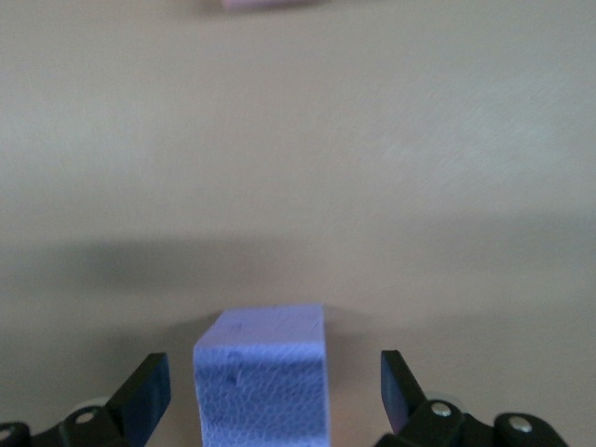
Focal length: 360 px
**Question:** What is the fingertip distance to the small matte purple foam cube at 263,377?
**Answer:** That's about 11 millimeters.

